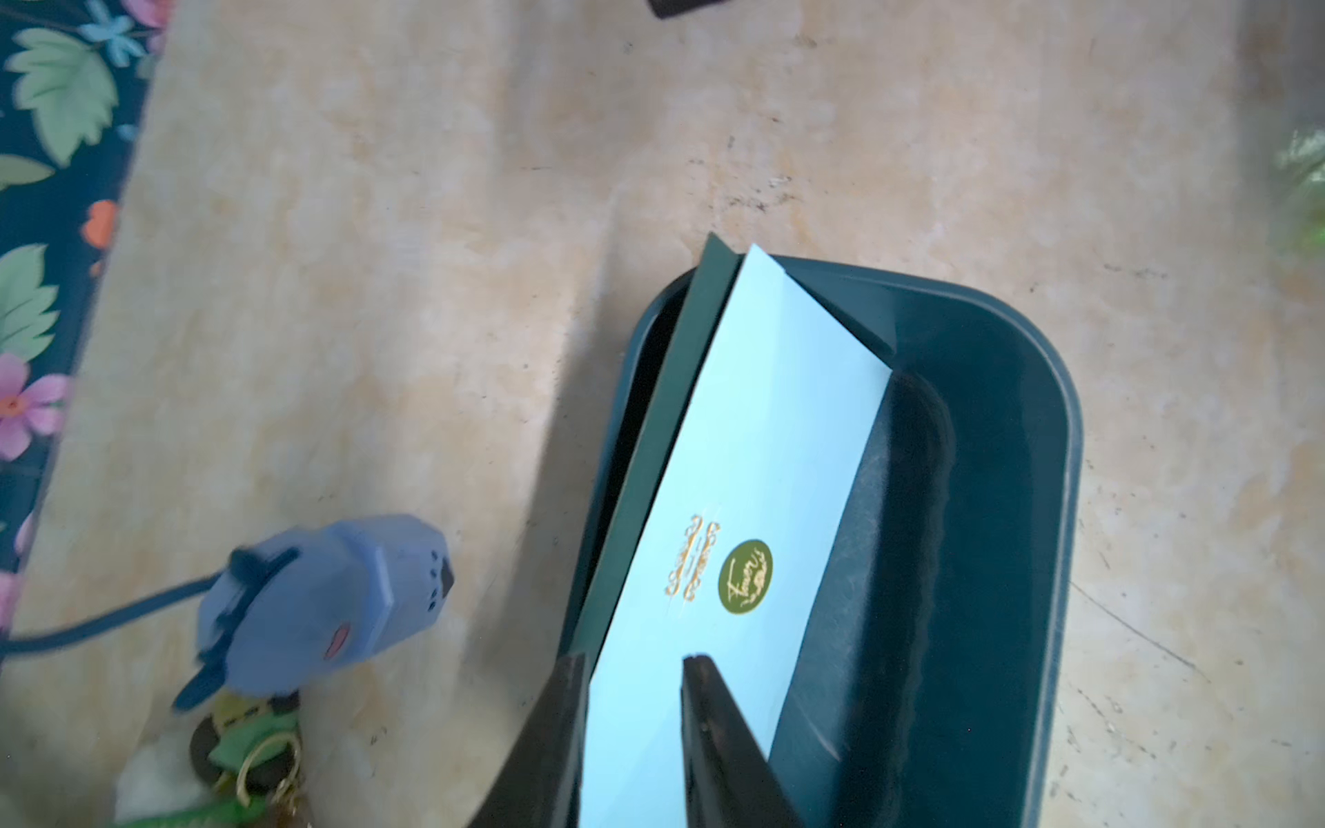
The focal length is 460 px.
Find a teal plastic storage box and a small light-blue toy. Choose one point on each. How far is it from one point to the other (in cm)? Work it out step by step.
Teal plastic storage box: pixel (918, 714), depth ≈ 20.7 cm
Small light-blue toy: pixel (319, 596), depth ≈ 17.9 cm
Gap in the image plane ≈ 25.6 cm
Depth gap = 20.7 − 17.9 = 2.8 cm
Distance = √(gap in the image plane² + depth gap²) = √(25.6² + 2.8²) = 25.8 cm
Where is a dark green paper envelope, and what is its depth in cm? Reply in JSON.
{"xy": [720, 263], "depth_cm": 16.5}
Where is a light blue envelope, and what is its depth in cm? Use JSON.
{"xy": [789, 386], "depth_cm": 18.8}
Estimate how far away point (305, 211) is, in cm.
30.2
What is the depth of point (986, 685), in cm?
17.4
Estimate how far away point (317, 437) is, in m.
0.277
